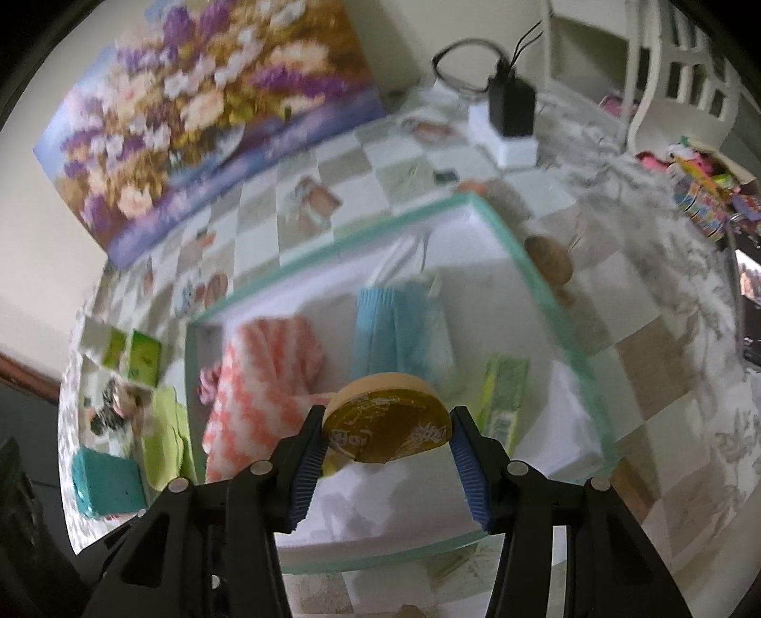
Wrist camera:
- For a two-finger grasp, how wide is the round pack at (386, 425)?
- 4.7 centimeters
